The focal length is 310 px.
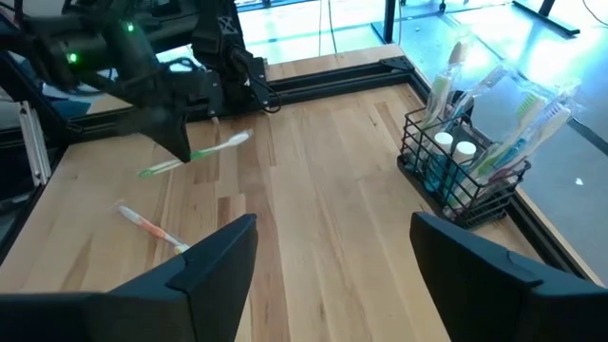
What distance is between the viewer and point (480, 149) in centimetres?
37.6

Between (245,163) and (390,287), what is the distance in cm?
31.3

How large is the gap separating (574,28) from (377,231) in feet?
10.284

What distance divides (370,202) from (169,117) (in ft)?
1.019

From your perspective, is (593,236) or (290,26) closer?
(593,236)

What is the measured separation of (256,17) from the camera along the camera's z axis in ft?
10.568

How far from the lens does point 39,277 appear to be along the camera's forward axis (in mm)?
424

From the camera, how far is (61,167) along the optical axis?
584 mm

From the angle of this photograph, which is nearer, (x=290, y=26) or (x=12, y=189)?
(x=12, y=189)

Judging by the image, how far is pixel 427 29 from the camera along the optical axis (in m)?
2.748

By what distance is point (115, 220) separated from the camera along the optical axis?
0.482 m

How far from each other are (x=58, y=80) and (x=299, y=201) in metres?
0.333

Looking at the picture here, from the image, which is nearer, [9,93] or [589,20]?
[9,93]

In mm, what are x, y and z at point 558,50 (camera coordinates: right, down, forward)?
(1877, -906, 2300)

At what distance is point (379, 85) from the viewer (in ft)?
2.183

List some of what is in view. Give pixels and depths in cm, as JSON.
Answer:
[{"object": "toothbrush", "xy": [206, 152], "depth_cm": 57.3}]

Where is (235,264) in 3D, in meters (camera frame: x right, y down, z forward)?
(-0.020, 0.025, 0.082)

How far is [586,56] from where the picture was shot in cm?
220.9
